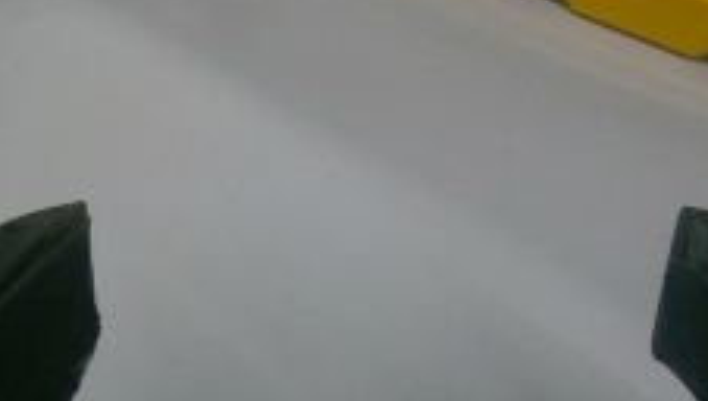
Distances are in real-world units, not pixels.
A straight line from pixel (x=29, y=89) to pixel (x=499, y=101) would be 16.4 centimetres long.
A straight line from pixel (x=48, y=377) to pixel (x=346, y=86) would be 17.7 centimetres long.
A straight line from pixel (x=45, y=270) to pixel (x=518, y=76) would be 20.4 centimetres long.
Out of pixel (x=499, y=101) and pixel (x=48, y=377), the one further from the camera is pixel (x=499, y=101).
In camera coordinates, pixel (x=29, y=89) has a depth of 23.0 centimetres.
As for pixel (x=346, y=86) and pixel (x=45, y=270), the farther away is pixel (x=346, y=86).
